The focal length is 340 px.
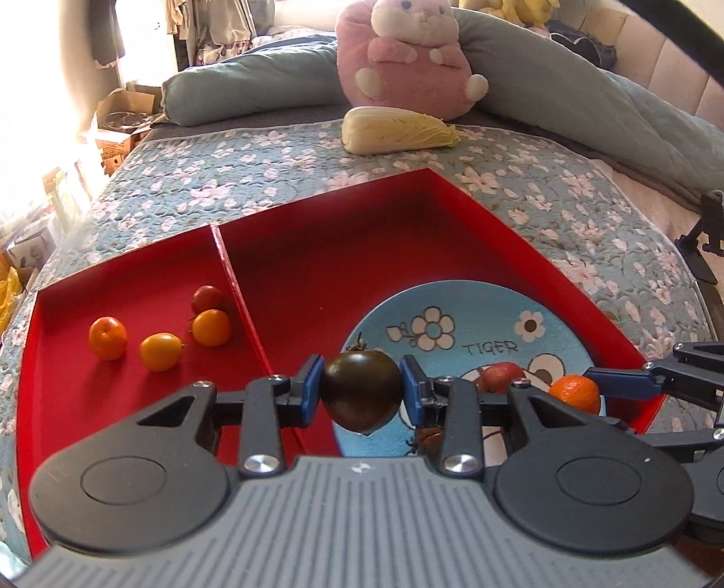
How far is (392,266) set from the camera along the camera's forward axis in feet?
1.08

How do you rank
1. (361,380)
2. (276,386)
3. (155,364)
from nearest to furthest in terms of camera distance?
(276,386) → (361,380) → (155,364)

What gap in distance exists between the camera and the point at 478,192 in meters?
0.45

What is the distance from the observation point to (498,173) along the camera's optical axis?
50.0 centimetres

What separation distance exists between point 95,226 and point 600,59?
205.1cm

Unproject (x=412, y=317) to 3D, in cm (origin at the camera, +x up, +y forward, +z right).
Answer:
(-2.6, 27.1, 4.0)

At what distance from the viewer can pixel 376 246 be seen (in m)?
0.35

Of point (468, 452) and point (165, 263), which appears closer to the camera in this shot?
point (468, 452)

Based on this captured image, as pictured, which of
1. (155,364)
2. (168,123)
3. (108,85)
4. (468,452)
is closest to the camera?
(468,452)

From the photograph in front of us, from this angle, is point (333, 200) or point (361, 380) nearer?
point (361, 380)

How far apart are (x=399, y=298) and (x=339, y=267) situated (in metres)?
0.09

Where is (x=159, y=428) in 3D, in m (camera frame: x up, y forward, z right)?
(-0.035, 0.067, -0.050)

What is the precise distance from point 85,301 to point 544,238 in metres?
0.56

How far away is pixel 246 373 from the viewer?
0.808 feet

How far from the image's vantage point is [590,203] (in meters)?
0.45

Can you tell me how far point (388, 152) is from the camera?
0.53 metres

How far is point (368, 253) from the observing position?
0.34 metres

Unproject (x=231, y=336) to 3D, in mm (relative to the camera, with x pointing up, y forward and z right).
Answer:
(-43, 268, -111)

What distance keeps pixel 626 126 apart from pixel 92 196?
203.6 centimetres

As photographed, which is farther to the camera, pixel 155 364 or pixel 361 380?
pixel 155 364

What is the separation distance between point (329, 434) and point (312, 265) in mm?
170

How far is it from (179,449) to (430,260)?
0.30m

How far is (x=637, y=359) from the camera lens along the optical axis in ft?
0.64
